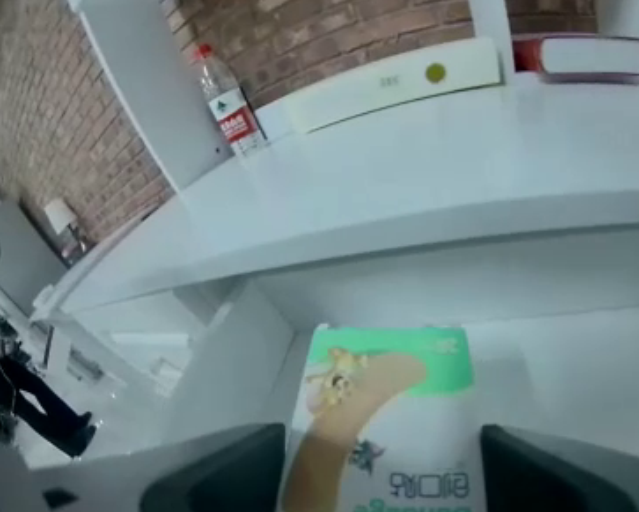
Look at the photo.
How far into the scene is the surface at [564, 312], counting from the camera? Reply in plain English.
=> Maybe 0.141 m.
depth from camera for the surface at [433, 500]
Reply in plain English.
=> About 0.053 m from the camera.
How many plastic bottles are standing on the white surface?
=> There is one plastic bottle.
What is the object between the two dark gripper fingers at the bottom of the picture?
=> It is a white and green box with a tan bandage shape and cartoon characters printed on it.
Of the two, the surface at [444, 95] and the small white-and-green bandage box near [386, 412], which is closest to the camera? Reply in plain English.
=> The small white-and-green bandage box near [386, 412] is nearer.
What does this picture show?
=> A gripper holds a white and green box with cartoon pictures on it over an open white drawer, below a white surface with a plastic bottle against a brick-patterned wall.
